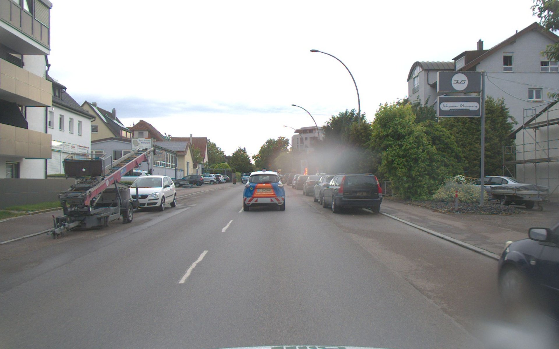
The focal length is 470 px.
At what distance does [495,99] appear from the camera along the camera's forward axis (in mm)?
40711

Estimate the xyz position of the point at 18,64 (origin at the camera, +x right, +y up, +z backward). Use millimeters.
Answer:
(-14616, 5624, -25857)

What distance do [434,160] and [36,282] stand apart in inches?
772

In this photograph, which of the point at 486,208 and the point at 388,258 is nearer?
the point at 388,258

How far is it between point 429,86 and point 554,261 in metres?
45.6

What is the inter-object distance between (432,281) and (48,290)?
17.3ft

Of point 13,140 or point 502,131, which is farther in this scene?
point 502,131

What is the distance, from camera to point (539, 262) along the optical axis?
4.36m

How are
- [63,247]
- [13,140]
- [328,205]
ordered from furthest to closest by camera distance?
[13,140] → [328,205] → [63,247]

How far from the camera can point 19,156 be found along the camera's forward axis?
2372 cm

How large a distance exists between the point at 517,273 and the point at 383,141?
19152mm

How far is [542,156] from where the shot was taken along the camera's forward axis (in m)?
28.6

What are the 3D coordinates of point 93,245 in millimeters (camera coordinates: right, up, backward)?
(-4215, -1564, -10379)

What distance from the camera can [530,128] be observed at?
98.2 ft

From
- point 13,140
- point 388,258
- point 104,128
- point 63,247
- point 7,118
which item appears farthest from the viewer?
point 104,128

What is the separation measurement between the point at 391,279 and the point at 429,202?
14.3m

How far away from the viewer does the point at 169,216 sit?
17349 mm

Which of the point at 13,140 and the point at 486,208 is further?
the point at 13,140

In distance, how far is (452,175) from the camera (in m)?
22.4

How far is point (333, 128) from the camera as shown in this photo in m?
45.9

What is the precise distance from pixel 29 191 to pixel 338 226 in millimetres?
13759

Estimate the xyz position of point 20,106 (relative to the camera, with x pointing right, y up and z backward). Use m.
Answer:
(-13.42, 3.14, -23.91)

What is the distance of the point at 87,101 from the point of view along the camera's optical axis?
7342cm
